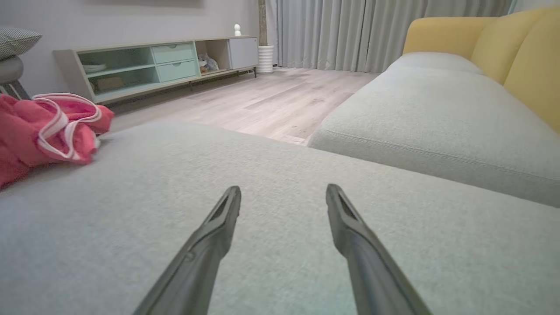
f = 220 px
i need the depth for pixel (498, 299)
13.6 cm.
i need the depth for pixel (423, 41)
216.8 cm.
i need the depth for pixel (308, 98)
202.4 cm.
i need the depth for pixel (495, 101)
60.8 cm.
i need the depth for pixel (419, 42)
220.2 cm.
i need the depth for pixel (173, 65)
195.6 cm.
